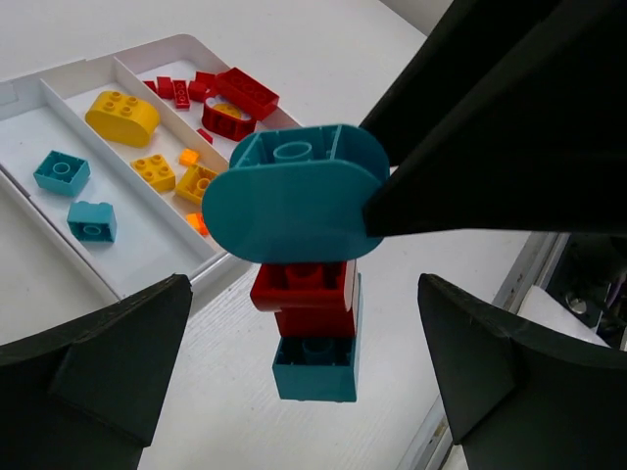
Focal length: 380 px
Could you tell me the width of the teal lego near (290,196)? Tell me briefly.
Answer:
Looks like 0.053 m.
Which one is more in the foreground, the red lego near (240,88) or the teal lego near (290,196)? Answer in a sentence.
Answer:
That would be the teal lego.
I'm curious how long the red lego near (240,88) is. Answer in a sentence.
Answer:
That's around 0.071 m.
